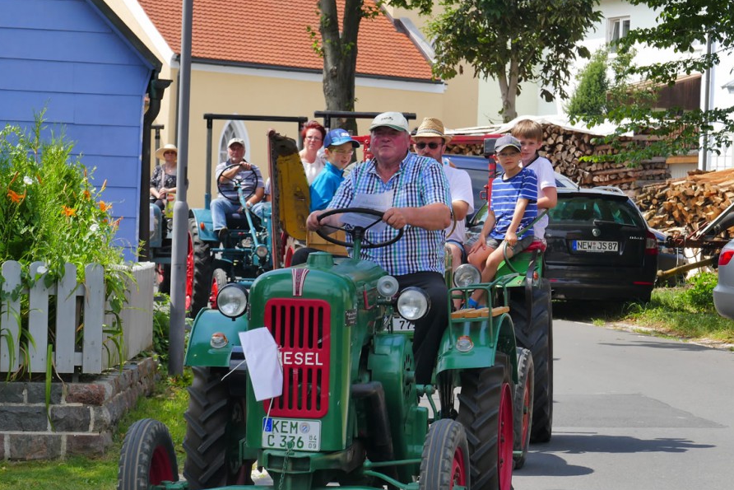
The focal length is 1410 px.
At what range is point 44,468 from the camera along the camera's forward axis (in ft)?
27.9

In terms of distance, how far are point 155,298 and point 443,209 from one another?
664 centimetres

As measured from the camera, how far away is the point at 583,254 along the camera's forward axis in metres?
19.2

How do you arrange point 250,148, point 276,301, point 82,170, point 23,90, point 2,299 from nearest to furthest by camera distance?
point 276,301 → point 2,299 → point 82,170 → point 23,90 → point 250,148

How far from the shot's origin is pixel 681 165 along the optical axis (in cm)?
4075

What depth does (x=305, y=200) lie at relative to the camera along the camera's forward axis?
10.2m

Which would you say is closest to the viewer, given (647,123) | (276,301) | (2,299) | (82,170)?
(276,301)

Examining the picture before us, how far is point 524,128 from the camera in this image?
10385 millimetres

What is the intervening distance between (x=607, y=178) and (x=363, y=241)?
89.0ft

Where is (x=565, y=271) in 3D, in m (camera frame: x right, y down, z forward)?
(2.71, 0.36, 19.30)

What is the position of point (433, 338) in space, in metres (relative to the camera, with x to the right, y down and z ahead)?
(0.34, 0.48, 7.25)

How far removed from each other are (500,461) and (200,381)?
1.70 meters

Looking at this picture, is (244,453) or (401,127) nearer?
(244,453)

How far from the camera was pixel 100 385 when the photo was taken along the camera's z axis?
887 cm

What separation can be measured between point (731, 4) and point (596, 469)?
38.4ft

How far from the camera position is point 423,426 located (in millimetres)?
6759

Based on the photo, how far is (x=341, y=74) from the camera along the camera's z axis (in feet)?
73.2

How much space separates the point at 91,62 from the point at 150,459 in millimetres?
9206

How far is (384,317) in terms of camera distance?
272 inches

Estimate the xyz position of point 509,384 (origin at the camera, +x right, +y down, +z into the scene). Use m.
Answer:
(0.75, 0.74, 7.46)

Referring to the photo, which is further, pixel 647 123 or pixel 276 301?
pixel 647 123

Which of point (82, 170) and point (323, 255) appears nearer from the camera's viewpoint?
point (323, 255)

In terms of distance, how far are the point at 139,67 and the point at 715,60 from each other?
876 centimetres
